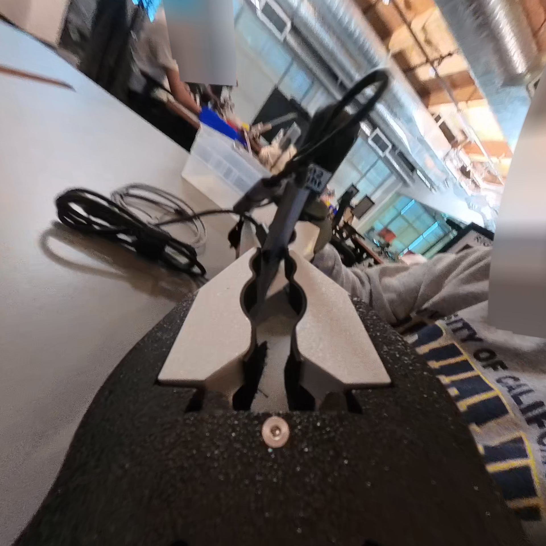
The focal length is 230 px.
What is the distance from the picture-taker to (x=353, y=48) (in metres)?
3.793

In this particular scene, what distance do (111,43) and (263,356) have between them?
2.125 m

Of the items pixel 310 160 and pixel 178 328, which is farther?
pixel 310 160

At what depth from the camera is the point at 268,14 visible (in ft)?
15.521

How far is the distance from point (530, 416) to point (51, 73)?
836 millimetres

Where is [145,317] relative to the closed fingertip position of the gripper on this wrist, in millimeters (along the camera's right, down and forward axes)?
(-96, 48, 20)

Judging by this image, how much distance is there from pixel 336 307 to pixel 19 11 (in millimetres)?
4840

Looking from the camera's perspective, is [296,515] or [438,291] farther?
[438,291]

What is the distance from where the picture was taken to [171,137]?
1.792m

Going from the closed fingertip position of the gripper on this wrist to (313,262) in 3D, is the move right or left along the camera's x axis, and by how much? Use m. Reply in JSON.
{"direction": "right", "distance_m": 0.064}

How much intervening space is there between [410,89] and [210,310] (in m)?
5.555

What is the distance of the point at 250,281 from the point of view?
103 millimetres

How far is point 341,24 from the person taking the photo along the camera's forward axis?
11.640 feet

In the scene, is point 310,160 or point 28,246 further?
point 28,246

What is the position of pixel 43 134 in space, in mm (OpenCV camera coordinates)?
(-260, -157, 260)

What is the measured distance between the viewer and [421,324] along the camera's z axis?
381mm

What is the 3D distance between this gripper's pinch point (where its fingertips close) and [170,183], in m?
0.329

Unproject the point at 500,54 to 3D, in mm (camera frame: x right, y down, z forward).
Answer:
(1974, -1895, 1989)

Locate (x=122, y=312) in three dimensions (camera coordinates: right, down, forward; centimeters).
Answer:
(-10.7, 2.8, 16.3)

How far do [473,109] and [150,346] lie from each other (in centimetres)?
557.1

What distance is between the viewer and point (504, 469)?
20.2 cm

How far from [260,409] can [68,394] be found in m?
0.121

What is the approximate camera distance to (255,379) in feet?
0.648

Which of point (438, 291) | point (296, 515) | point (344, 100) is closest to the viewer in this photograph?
point (296, 515)

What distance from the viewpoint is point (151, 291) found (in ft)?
0.639

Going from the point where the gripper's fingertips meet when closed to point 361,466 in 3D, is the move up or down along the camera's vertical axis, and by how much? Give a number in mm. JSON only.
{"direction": "down", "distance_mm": 53}

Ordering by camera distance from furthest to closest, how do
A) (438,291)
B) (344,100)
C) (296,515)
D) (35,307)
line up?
1. (438,291)
2. (344,100)
3. (35,307)
4. (296,515)
